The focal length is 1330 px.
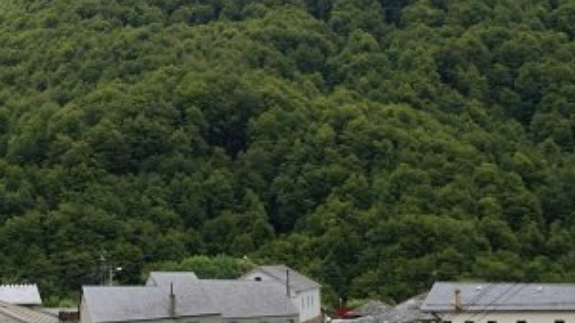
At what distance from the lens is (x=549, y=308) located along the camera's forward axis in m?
57.9

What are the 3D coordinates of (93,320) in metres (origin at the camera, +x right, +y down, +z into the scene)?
(-7.58, 6.21, 51.92)

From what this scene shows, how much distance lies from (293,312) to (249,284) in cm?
239

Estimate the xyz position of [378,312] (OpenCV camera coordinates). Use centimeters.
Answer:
(464, 772, 6879)

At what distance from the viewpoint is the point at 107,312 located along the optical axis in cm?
5278

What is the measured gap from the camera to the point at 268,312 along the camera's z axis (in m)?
58.5

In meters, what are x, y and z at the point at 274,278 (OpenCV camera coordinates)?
(-0.72, 6.24, 71.43)

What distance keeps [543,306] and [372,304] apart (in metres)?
17.3

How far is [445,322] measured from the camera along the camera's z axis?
6042 centimetres

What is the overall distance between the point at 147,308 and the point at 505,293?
1653cm

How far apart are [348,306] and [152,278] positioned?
874 inches

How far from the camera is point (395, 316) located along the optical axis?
6246cm

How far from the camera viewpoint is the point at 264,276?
71.2 m

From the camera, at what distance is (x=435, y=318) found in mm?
60576

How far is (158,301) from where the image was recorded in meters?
55.2

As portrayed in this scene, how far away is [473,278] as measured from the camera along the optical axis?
80.7m
